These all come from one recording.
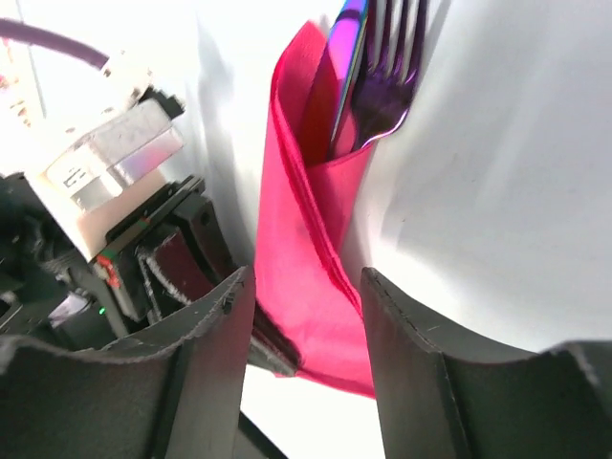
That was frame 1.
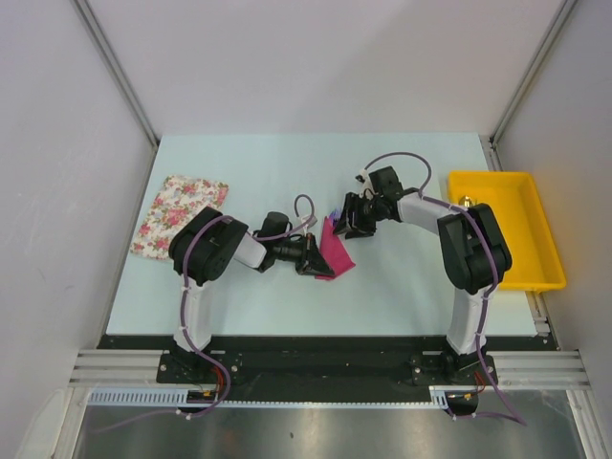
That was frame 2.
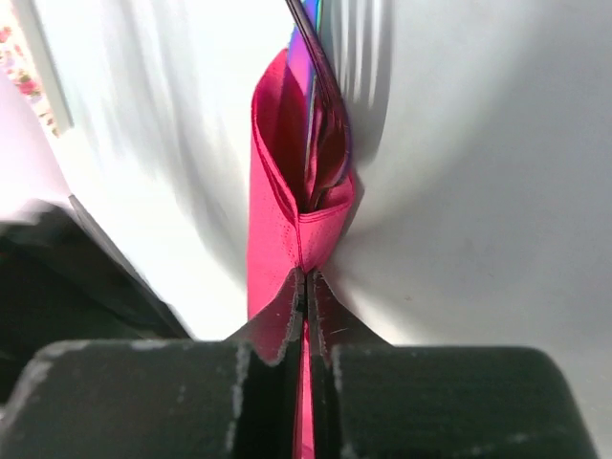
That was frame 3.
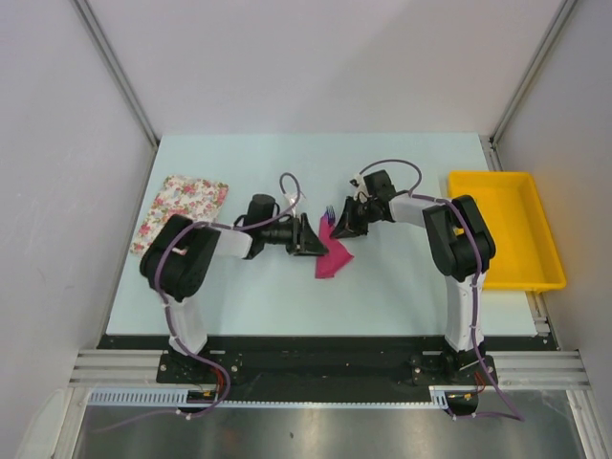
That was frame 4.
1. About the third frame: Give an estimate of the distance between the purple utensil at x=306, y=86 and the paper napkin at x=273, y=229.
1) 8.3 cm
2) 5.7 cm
2)
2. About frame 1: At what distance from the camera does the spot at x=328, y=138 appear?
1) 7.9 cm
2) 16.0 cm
2)
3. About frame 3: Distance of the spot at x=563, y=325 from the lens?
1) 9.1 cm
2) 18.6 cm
1)
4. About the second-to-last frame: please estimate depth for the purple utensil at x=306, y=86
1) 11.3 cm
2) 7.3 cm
1)
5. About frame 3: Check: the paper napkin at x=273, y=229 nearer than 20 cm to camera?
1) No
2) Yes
2)
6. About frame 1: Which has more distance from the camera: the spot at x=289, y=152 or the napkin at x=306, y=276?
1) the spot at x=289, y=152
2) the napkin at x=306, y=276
2)
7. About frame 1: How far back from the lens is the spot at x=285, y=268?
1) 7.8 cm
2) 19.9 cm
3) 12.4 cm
2)
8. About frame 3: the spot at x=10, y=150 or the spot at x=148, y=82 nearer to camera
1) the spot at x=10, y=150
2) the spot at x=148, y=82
2)
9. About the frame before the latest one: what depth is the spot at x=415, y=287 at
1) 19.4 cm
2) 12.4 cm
2)
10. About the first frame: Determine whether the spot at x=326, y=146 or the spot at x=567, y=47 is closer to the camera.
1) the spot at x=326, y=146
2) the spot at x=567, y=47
2)
